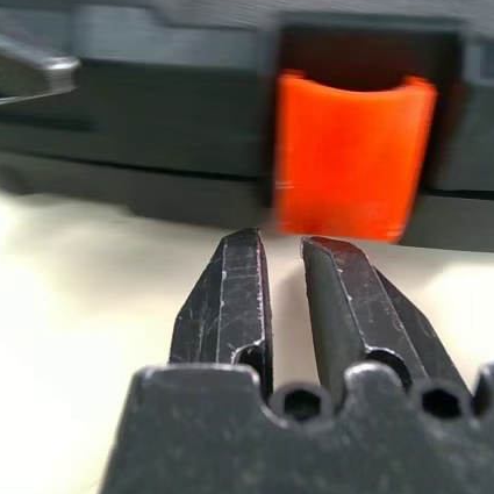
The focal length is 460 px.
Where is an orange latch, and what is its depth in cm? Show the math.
Position in the image: (350, 156)
Endpoints: (275, 153), (424, 160)
Apparent size = sqrt((424 - 275)**2 + (160 - 153)**2) = 149 px
True size ~ 3.0 cm
Depth = focal length * true size / apparent size = 460 * 3.0 / 149 = 9.3 cm
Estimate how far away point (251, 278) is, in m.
0.077
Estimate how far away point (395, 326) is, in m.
0.069
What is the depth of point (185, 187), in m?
0.111
